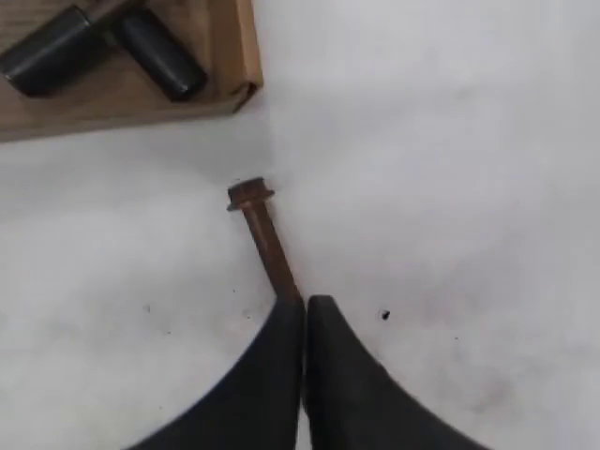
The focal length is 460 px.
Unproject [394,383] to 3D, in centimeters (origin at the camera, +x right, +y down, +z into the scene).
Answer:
(1.6, 3.0, 7.8)

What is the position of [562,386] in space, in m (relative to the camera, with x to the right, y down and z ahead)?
(0.131, 0.091, 0.234)

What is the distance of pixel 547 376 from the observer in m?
0.232

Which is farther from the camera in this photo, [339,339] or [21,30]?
[21,30]

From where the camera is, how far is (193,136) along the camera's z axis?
0.195 meters

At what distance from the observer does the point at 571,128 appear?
24.6 centimetres

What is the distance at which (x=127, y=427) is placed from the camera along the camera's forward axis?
0.181m

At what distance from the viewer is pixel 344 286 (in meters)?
0.207

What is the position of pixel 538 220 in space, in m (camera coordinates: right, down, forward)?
(0.121, 0.008, 0.237)

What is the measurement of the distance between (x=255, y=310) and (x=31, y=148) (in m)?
0.108

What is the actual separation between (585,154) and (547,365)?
111 mm

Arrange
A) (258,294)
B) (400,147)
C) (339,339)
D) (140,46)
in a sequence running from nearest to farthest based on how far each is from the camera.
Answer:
(339,339)
(140,46)
(258,294)
(400,147)

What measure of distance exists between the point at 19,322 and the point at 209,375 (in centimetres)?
7.4

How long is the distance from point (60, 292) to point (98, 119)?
0.070 metres

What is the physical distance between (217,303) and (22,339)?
0.072 m

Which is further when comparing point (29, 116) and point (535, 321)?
point (535, 321)

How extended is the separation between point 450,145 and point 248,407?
0.187 meters

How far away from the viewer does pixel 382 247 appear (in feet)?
0.700

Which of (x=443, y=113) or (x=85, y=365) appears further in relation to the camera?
(x=443, y=113)

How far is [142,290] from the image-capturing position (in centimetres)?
18.5

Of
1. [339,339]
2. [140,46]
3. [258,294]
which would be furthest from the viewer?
[258,294]

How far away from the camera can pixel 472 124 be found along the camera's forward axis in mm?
231

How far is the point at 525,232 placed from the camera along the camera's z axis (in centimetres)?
23.4
